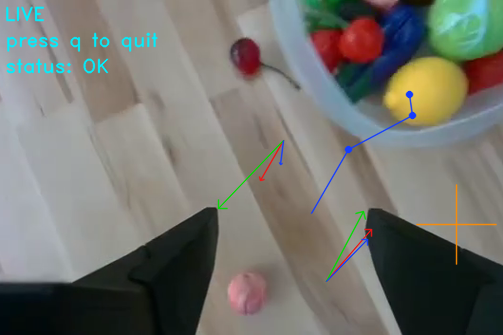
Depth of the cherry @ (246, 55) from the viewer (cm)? about 21.1 cm
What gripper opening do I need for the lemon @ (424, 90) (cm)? about 4.6 cm
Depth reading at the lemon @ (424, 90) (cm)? about 18.1 cm
